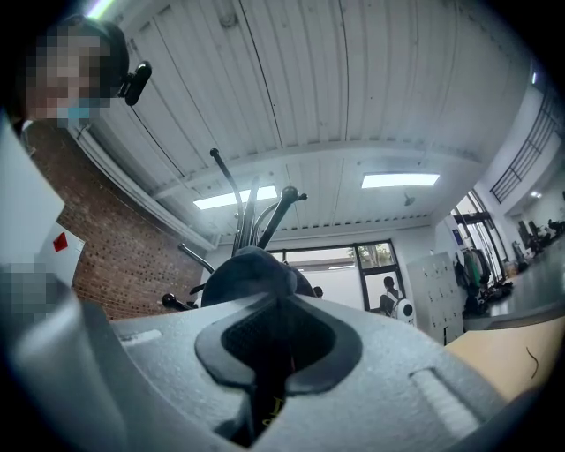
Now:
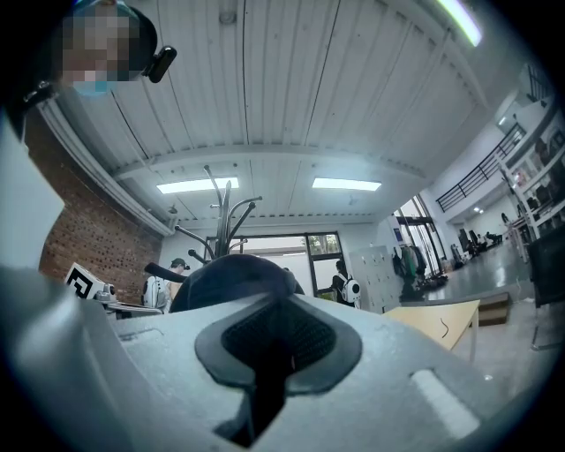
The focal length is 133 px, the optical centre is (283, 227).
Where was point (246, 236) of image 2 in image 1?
[289, 249]
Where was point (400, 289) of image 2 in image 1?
[463, 303]
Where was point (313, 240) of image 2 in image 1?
[362, 250]
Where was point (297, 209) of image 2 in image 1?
[343, 217]
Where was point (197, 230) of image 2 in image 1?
hidden
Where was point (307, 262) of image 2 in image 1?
[358, 277]
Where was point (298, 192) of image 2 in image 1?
[344, 196]
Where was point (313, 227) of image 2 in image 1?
[363, 236]
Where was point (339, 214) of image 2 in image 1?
[391, 218]
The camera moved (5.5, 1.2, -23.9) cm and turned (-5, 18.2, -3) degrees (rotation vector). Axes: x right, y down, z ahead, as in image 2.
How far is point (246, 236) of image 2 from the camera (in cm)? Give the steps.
Match in image 1: (289, 249)
Lens distortion: small
Without the rotation = (289, 249) rotated by (5, -18.2, 3) degrees = (245, 237)
Shift in x = 245 - 246 = -1 px, too small to triangulate
Estimated depth ~ 325.1 cm
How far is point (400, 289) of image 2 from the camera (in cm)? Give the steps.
Match in image 1: (463, 303)
Lens distortion: too large to triangulate
Estimated depth ~ 256.0 cm
